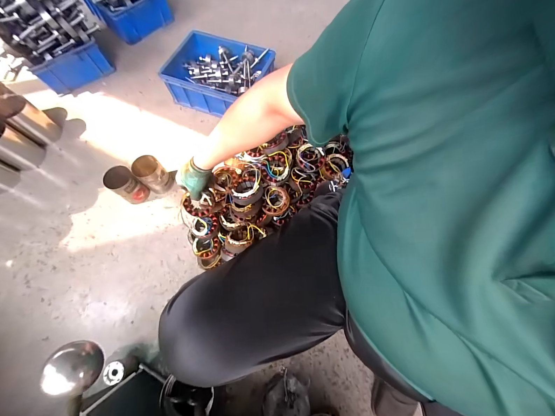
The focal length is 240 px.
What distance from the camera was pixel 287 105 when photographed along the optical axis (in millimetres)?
400

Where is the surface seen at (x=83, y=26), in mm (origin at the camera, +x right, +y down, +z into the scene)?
(-864, -808, 1081)

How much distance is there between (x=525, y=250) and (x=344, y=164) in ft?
1.98

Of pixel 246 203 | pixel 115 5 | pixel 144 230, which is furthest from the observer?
pixel 115 5

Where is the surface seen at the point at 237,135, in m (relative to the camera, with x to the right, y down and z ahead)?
(-0.077, -0.141, 0.472)

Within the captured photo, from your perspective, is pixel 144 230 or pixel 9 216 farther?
pixel 9 216

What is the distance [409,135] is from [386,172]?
40 millimetres

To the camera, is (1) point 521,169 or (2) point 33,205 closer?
(1) point 521,169

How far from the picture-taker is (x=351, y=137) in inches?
9.90

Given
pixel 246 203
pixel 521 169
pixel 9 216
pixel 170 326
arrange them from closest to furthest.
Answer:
pixel 521 169 → pixel 170 326 → pixel 246 203 → pixel 9 216

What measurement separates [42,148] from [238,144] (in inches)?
40.16

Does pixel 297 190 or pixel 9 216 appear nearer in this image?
pixel 297 190

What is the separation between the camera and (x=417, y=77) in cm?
16.9

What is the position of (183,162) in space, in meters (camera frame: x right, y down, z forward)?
(-0.408, -0.201, 1.059)

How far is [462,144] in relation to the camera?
6.80 inches

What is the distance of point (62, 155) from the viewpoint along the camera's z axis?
102.3cm

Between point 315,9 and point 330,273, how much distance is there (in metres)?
1.37

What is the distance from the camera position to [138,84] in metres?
1.20

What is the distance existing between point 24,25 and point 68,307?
3.481ft

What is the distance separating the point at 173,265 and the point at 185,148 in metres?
0.52

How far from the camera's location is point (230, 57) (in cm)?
108.0

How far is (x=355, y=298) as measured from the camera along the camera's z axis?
0.34 m

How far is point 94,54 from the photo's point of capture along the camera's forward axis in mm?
1100
